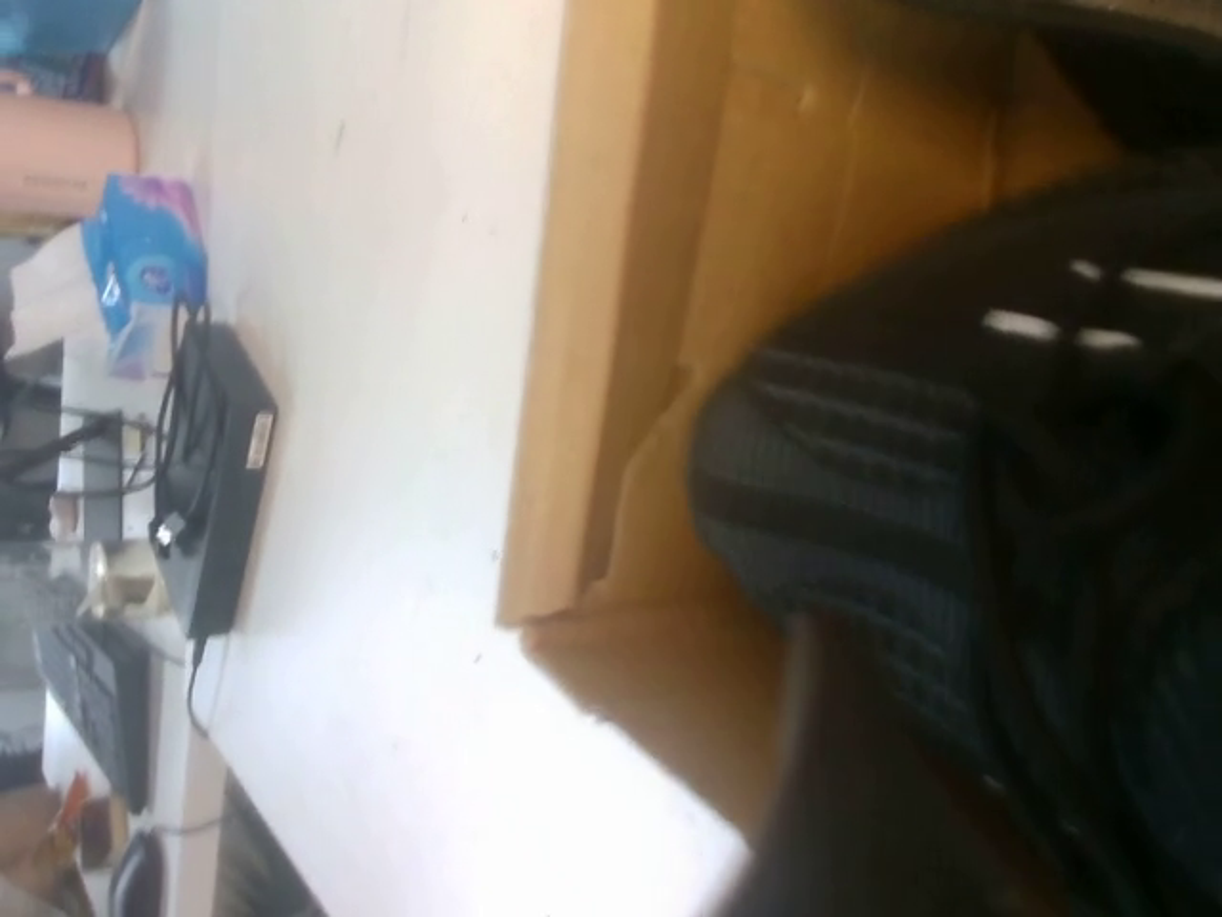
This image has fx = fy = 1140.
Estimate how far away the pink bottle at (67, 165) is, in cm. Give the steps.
True size ≈ 9.6 cm
Edges: (65, 217), (71, 102)
Apparent size = √((71 - 65)² + (217 - 102)²) = 115 px
Depth = focal length · true size / apparent size = 1140 · 9.6 / 115 = 95.2 cm
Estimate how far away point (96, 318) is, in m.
0.863
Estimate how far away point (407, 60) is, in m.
0.554
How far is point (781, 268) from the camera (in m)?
0.258
